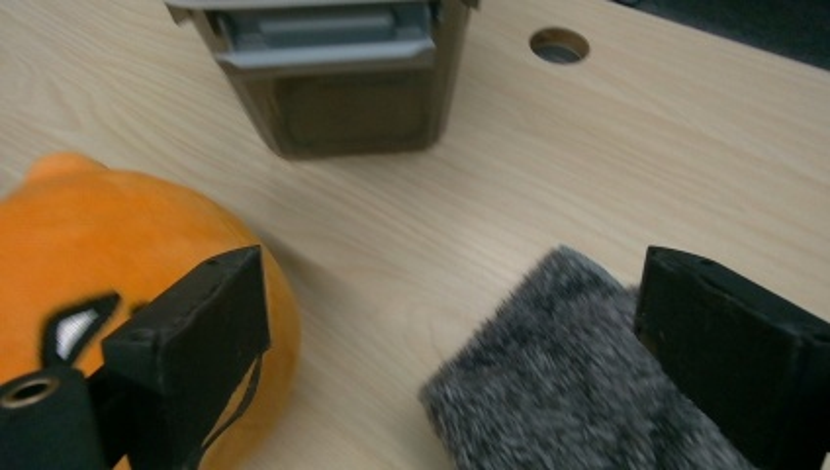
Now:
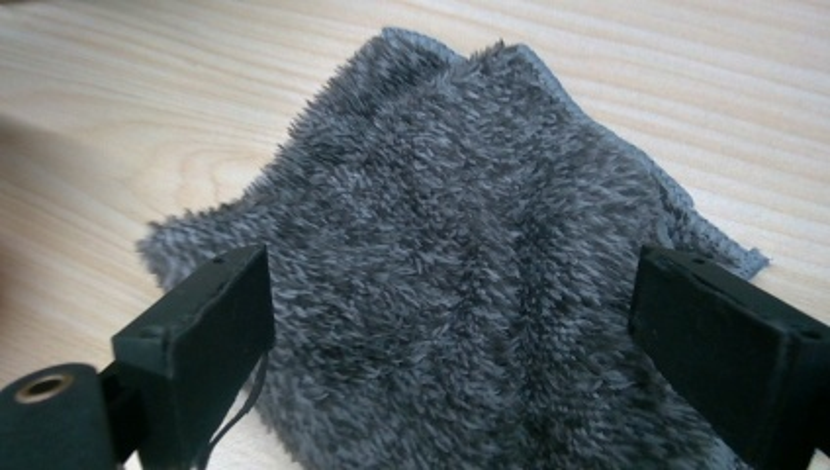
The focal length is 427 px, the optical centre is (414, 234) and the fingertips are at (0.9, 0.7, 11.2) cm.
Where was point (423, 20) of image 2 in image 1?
[584, 237]
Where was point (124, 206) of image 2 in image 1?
[369, 335]
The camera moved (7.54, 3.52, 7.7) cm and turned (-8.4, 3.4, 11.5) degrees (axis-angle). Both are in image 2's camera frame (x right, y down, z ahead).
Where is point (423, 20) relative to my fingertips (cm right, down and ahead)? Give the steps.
In image 1: (584, 237)
Lens distortion: small
Without the rotation = (584, 237) rotated by (8.4, -3.4, -11.5) degrees = (549, 144)
Disparity in x = 549 - 423 = 126 px
Pixels from centre = 549 - 414 = 135 px
Depth = (focal length * move right - pixels from centre * move ahead) / disparity = (427 * 7.54 - 135 * 7.7) / 126 = (3219.58 - 1039.5) / 126 = 2180.08 / 126 = 17.3 cm
Right of the camera = (x - centre x) * depth / focal length = (423 - 414) * 17.3 / 427 = 0.4 cm
Down from the camera = (y - centre y) * depth / focal length = (20 - 234) * 17.3 / 427 = -8.7 cm
From the fingertips = (right, down, depth) - fingertips = (0.4, -8.7, 17.3) - (0.9, 0.7, 11.2) = (-0.5, -9.4, 6.1) cm
Between the fingers? no
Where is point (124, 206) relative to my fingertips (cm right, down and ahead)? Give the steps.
In image 1: (369, 335)
Lens distortion: small
Without the rotation = (369, 335) rotated by (8.4, -3.4, -11.5) degrees = (359, 281)
Disparity in x = 359 - 124 = 235 px
Pixels from centre = 359 - 414 = -55 px
Depth = (focal length * move right - pixels from centre * move ahead) / disparity = (427 * 7.54 - (-55) * 7.7) / 235 = (3219.58 - (-423.5)) / 235 = 3643.08 / 235 = 15.5 cm
Right of the camera = (x - centre x) * depth / focal length = (124 - 414) * 15.5 / 427 = -10.5 cm
Down from the camera = (y - centre y) * depth / focal length = (206 - 234) * 15.5 / 427 = -1.0 cm
From the fingertips = (right, down, depth) - fingertips = (-10.5, -1.0, 15.5) - (0.9, 0.7, 11.2) = (-11.4, -1.7, 4.3) cm
Between the fingers? no
